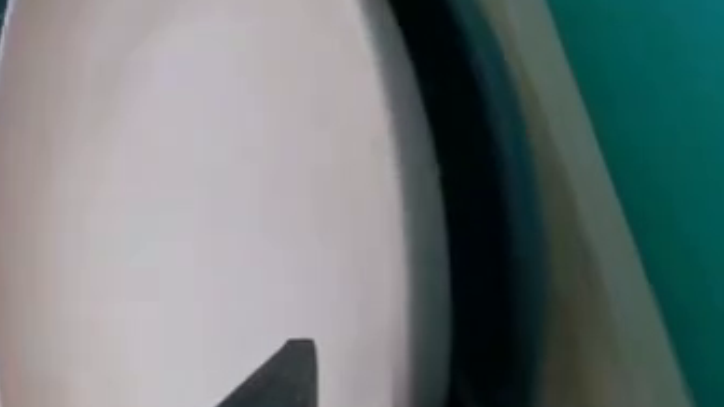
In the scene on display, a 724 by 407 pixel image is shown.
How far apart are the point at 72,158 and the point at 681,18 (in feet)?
0.504

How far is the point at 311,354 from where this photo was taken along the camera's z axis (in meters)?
0.099

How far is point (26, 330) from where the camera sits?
0.631 feet

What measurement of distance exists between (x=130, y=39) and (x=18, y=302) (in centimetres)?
8.4

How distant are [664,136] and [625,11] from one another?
0.028 m

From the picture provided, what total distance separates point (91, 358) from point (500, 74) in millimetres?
135

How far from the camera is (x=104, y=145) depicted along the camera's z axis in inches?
7.35

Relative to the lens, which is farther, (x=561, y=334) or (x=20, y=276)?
(x=20, y=276)

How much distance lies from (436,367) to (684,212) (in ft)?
0.267

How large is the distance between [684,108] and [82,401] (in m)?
0.165

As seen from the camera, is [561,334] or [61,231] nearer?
[561,334]

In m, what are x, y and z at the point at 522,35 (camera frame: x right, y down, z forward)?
(0.028, -0.030, 0.130)

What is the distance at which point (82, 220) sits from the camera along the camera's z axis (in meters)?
0.192

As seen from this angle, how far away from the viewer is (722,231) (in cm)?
14.2

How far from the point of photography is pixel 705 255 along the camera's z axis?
5.70 inches

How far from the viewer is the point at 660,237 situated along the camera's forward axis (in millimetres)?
151

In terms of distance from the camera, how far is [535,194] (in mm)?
127

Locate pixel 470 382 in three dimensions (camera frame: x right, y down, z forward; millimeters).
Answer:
(14, 24, 92)

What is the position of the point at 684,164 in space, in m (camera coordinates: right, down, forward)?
(0.065, -0.008, 0.148)

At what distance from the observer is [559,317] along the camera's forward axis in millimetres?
125
